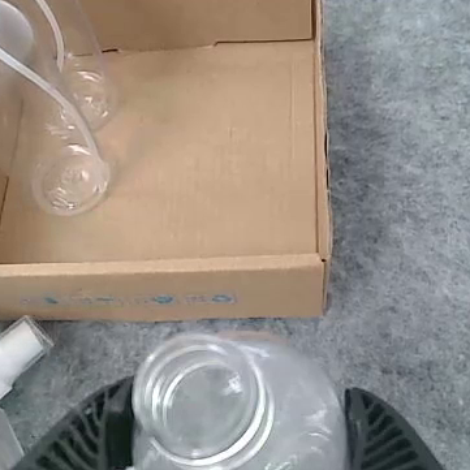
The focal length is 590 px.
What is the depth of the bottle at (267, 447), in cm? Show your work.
Physical span ~ 4.6 cm
Opposite edges: (134, 447), (345, 447)
Span in pixels = 345 - 134 = 211 px
Distance = focal length * physical span / span in pixels = 590 * 4.6 / 211 = 12.9 cm
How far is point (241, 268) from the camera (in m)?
0.251
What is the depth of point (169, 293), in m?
0.282
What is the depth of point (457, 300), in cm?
31.0
